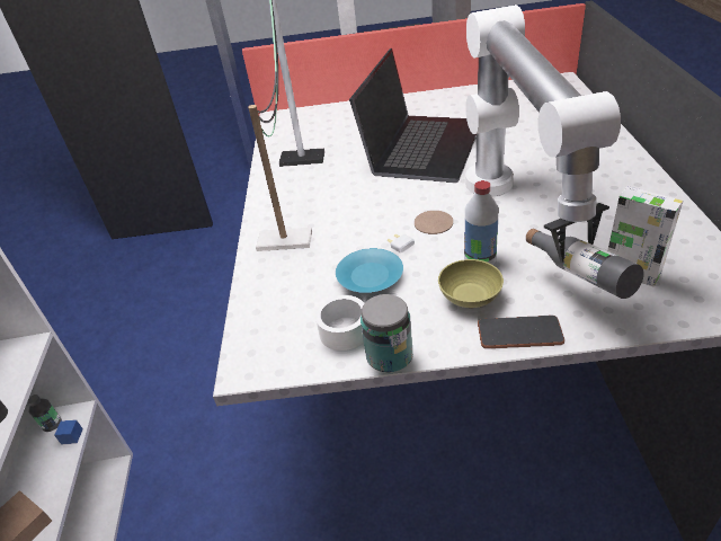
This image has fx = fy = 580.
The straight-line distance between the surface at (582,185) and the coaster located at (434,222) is 1.4ft.
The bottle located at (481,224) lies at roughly 3.6ft from the camera.
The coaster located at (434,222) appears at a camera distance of 4.3ft.
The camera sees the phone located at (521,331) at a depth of 3.3ft.
